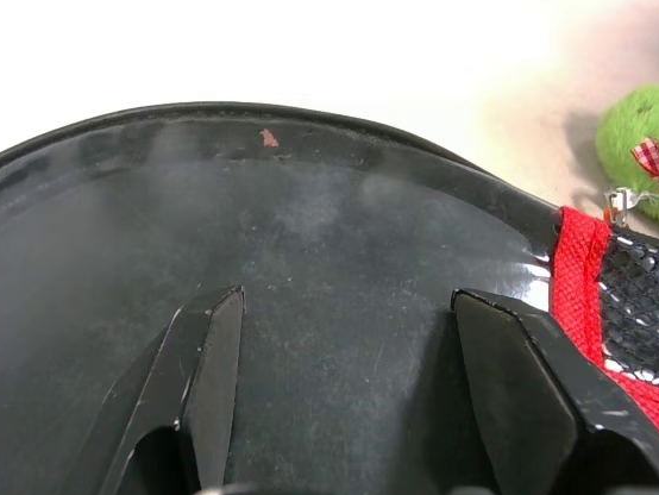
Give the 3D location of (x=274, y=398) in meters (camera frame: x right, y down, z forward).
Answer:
(-0.011, 0.031, 0.097)

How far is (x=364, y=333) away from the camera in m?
0.108

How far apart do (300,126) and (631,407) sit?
114 mm

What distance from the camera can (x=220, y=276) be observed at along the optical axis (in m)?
0.116

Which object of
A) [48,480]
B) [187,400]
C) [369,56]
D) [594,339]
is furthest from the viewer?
[369,56]

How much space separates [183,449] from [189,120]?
0.369ft

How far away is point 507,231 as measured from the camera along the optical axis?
0.429 ft

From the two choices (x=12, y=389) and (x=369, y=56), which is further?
(x=369, y=56)

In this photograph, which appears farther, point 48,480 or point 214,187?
point 214,187

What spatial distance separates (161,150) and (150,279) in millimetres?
47

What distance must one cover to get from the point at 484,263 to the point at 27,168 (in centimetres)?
12.7

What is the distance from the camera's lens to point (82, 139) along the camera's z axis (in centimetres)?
13.6

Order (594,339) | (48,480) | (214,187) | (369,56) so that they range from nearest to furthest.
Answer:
(48,480)
(594,339)
(214,187)
(369,56)

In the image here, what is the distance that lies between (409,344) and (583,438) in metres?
0.049

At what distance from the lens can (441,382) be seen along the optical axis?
0.102m

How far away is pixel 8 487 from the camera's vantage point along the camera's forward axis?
0.082 meters

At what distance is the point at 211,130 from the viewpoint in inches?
5.77

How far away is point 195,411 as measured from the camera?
0.207ft

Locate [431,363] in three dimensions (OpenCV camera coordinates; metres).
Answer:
(0.023, 0.026, 0.104)

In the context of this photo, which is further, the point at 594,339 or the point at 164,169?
the point at 164,169

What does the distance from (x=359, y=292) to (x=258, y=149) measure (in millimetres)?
58

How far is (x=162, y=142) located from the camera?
143 mm

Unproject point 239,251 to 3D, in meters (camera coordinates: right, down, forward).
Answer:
(-0.023, 0.001, 0.122)
